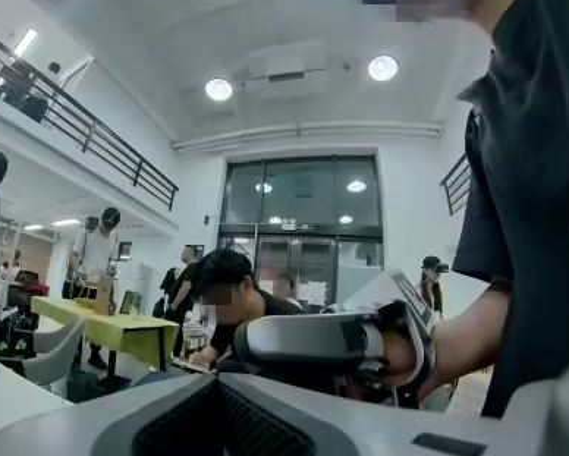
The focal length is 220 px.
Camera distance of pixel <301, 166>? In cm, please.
534.3 cm.

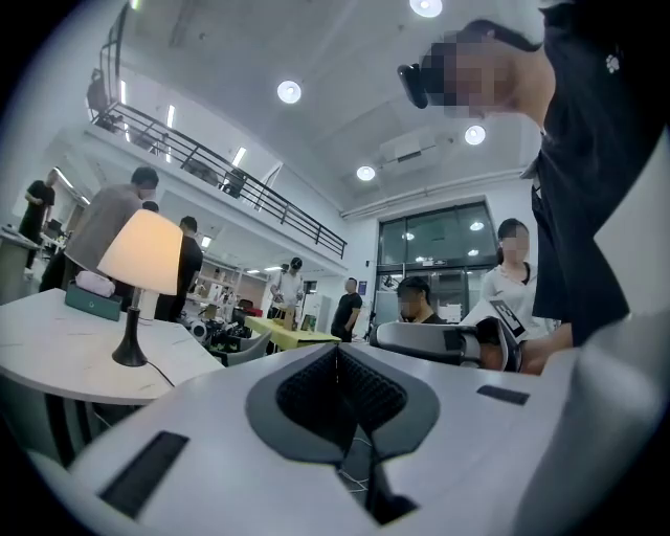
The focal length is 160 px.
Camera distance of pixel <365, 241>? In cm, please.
533.1 cm.

